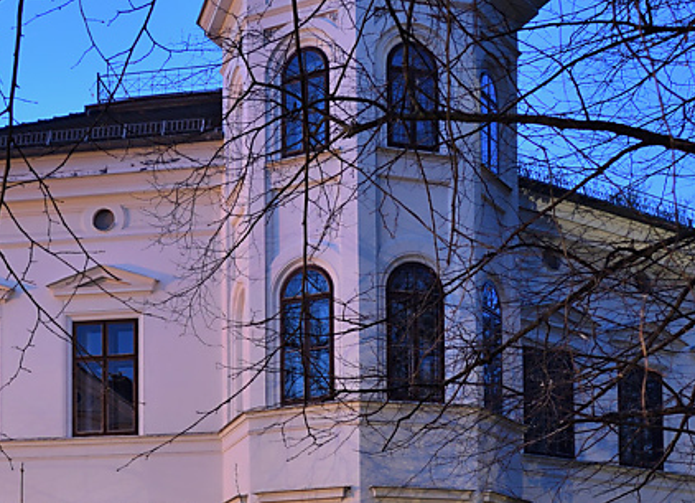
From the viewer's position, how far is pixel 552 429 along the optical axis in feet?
25.4

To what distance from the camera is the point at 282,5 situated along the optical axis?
2069cm

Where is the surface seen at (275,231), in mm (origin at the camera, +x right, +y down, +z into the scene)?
(-977, -270, 20959)

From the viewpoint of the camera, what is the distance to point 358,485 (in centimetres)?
1935

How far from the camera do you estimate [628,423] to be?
796 cm

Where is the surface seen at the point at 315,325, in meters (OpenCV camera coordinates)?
(-0.41, 0.97, 19.89)

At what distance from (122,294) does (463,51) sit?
19.4 m

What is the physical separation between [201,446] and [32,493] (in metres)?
2.92

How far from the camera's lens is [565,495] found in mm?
24451

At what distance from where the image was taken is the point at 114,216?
24795 millimetres

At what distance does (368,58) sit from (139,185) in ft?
22.2

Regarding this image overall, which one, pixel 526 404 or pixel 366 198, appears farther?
pixel 366 198

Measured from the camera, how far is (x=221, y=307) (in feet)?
76.3

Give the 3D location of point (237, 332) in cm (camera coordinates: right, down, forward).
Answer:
(-150, 111, 2104)

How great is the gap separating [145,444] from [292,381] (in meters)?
4.98

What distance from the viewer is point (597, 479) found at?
23987mm

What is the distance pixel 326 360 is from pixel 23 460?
297 inches

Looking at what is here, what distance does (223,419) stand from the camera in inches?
935

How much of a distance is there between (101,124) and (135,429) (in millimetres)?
19896
